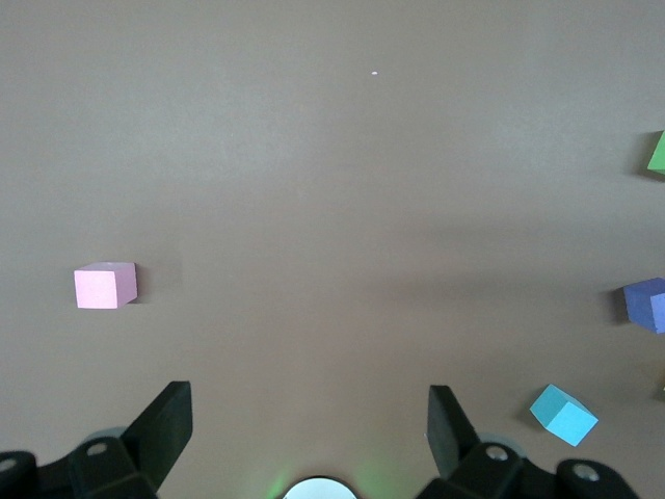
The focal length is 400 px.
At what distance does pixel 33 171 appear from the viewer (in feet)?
2.093

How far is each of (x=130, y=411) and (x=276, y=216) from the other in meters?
0.445

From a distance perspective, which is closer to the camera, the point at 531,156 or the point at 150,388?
the point at 531,156

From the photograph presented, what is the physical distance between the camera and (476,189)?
0.633m

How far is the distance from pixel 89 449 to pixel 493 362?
0.678 meters

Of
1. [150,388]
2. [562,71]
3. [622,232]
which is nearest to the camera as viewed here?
[562,71]

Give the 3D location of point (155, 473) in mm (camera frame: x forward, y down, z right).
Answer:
(130, 72, -59)

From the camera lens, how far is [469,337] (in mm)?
681

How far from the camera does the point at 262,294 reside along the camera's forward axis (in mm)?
672

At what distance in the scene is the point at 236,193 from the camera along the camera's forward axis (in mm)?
641

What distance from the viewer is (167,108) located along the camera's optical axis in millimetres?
616

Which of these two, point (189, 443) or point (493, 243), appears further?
point (189, 443)

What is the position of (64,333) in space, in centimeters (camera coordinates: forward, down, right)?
(69.1, 13.7, -46.9)

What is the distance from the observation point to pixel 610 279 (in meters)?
0.658

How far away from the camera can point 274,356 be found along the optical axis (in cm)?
69.3

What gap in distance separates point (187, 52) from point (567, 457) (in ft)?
3.070

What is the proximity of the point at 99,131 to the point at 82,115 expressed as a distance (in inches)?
1.31

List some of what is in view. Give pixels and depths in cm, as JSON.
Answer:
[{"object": "pink block", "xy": [105, 286], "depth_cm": 61.4}]
